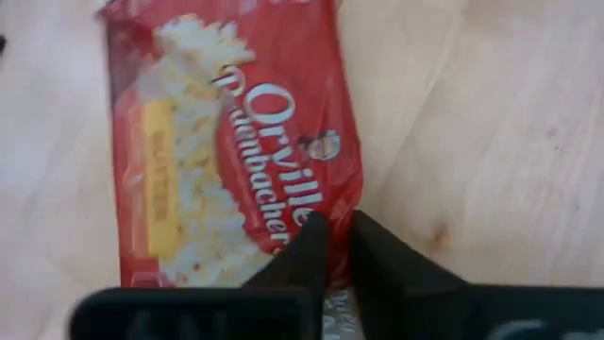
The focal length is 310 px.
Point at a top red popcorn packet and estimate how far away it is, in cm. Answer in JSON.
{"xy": [238, 147], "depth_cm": 9.8}
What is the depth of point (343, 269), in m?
0.10
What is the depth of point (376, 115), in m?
0.10
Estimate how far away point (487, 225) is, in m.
0.09
